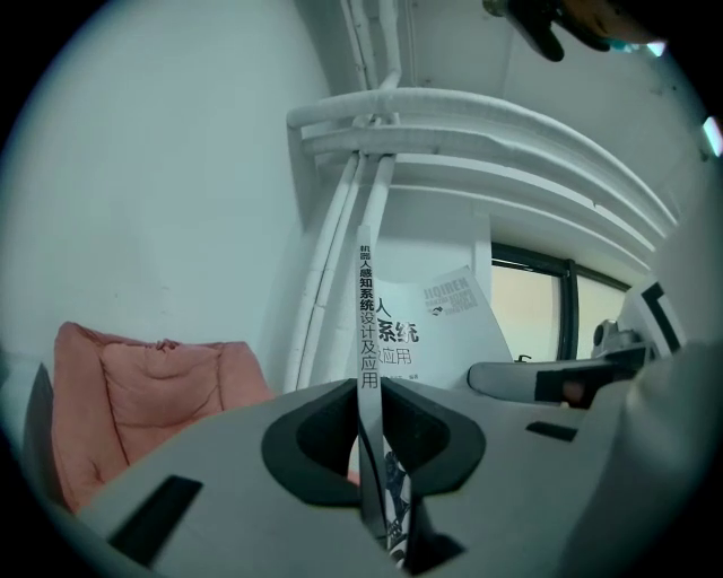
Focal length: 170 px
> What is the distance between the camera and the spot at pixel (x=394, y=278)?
83.7 cm
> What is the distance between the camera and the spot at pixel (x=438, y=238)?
84.6 cm
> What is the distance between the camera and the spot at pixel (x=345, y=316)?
62.2 cm
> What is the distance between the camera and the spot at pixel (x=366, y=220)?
70.6 cm
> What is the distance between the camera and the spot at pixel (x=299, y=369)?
61.8 cm
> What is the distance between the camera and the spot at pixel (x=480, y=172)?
76.6 cm
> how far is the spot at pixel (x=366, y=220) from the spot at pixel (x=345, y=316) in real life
41.6 cm
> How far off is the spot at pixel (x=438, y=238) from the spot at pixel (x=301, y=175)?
87.5 cm
